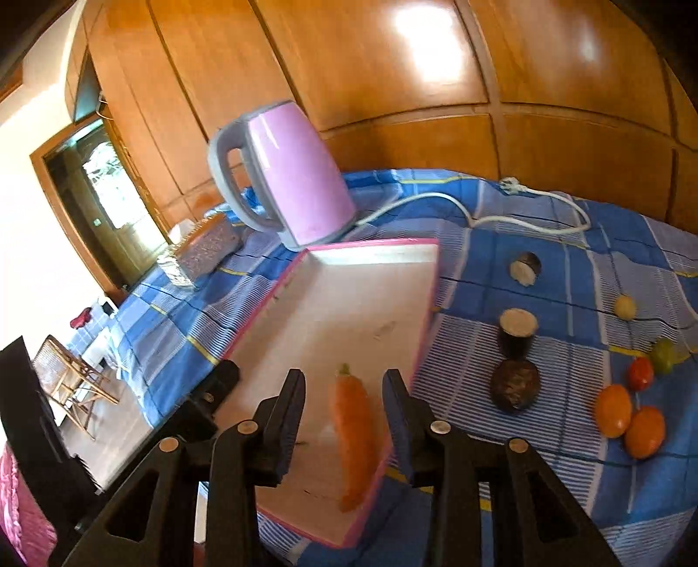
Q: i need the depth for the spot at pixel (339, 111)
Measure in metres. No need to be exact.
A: 0.44 m.
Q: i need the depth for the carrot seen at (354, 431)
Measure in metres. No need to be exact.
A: 0.16 m.
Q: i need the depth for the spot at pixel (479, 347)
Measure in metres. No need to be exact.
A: 0.21 m.
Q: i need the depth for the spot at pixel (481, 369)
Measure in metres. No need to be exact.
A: 0.19 m.
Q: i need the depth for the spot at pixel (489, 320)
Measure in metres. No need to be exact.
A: 0.22 m.
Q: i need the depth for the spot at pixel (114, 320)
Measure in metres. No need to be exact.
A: 0.63 m.
